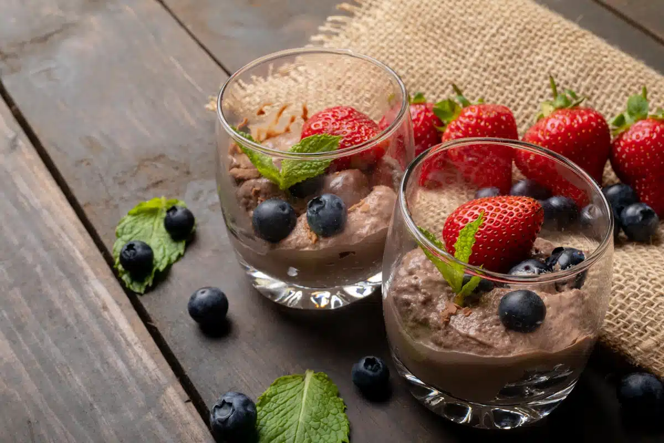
- Teleop here, how wide is the red strawberry at (x=566, y=142) so I can set the jaws? Use cm. Roughly is fine. Write numbers in words.
- four centimetres
- wondering how long the glass rim at (x=481, y=270) is
Use cm. Roughly is fine. Write numbers in words.
- seven centimetres
- Does the blueberry at (x=522, y=310) have a width larger than 4 centimetres? Write 1 for yes and 0 for no.
- 0
- How far does the red strawberry at (x=566, y=142) sit from the mint sprig at (x=292, y=165)? Use cm. Roughly is fine. Write numbers in words.
- fourteen centimetres
